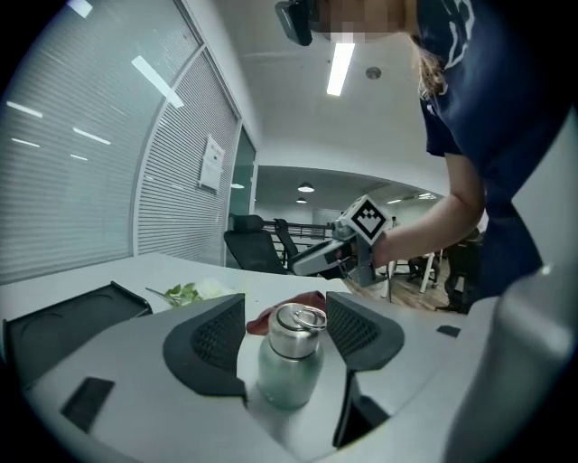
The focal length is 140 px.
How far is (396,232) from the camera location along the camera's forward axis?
0.218m

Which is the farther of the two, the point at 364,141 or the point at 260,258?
the point at 364,141

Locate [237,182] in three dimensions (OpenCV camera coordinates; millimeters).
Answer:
(-749, -677, 1889)

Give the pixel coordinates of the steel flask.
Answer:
(289, 366)

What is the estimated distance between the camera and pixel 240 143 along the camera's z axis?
179.2 cm

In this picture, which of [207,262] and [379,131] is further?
[379,131]

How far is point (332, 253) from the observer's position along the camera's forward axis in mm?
224

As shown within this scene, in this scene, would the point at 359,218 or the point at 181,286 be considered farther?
the point at 181,286

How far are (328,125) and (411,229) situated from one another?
11.088 ft

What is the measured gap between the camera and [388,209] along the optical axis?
159.60 inches

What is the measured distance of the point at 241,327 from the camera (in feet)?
0.250

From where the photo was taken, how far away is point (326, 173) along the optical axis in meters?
2.802

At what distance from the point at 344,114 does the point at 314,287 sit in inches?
147.21

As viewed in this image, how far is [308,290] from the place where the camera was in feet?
1.413

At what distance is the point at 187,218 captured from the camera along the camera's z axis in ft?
3.086

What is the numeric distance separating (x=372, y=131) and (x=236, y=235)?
3685 millimetres

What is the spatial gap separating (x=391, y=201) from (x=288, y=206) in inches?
138.58

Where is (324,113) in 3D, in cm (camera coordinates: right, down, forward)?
(84.7, -263.7, 253.7)
